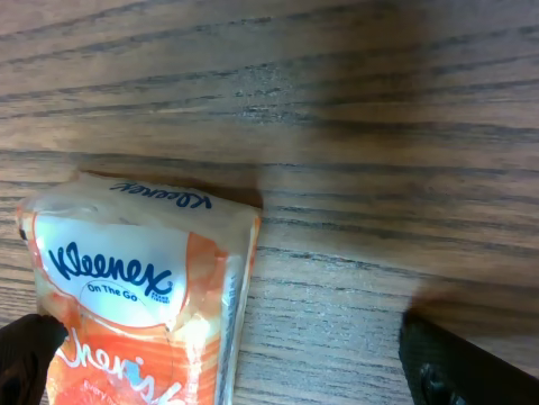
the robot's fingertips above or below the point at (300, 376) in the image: Above.
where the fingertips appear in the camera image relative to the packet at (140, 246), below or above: Below.
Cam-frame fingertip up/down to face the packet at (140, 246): Up.
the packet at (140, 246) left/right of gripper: Left.
